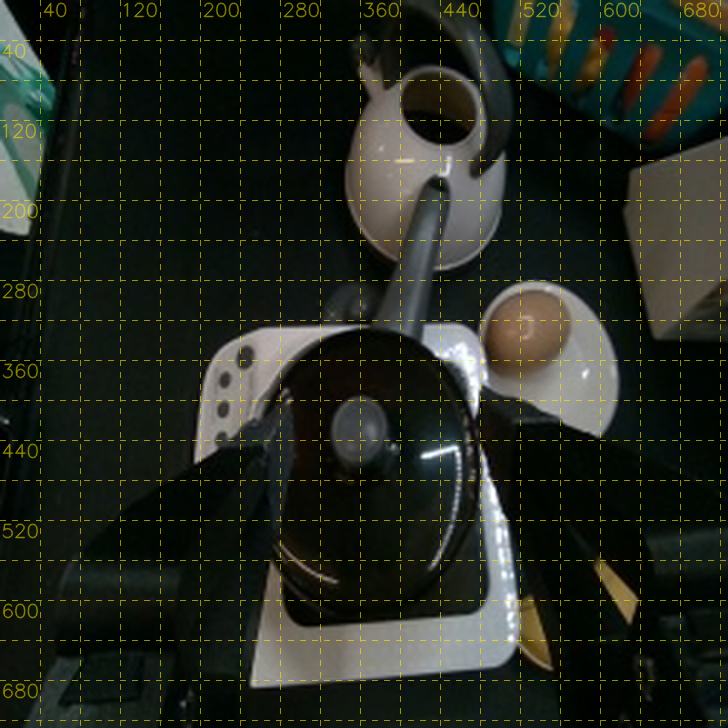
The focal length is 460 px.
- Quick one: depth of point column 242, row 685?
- 10.0 centimeters
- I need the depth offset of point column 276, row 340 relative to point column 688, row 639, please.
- 21.5 centimeters
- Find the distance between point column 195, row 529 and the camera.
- 8.1 centimeters
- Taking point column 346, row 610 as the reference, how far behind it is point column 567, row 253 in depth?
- 20.1 centimeters
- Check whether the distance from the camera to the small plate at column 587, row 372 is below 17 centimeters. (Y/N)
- N
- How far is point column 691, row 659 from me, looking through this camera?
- 6.6 centimeters
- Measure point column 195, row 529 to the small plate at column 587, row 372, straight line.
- 32.7 centimeters
